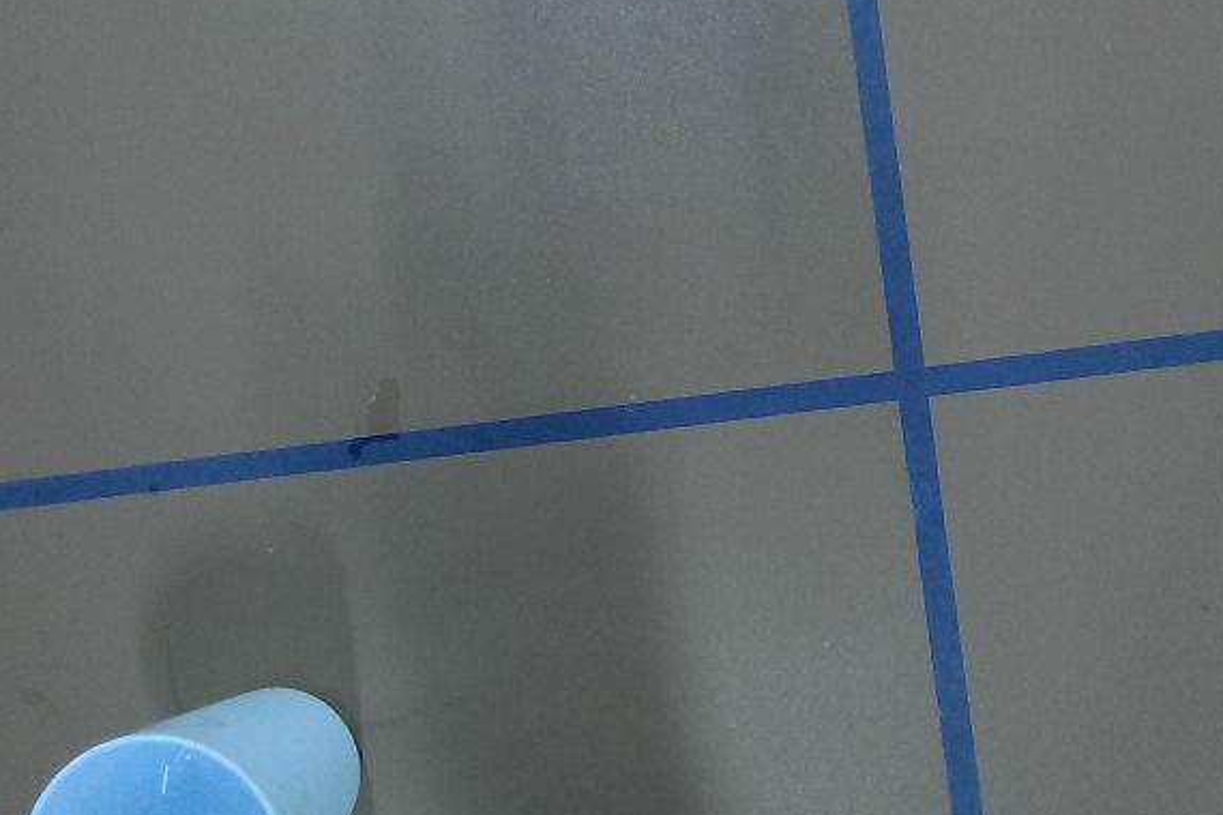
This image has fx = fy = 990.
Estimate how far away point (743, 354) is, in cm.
33.3
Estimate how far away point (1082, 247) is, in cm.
32.4
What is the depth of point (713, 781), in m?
0.330
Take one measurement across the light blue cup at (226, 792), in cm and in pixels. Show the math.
Actual size: about 9.3 cm
Edge pixels: (43, 792), (357, 792)
Apparent size = 357 - 43 = 314 px
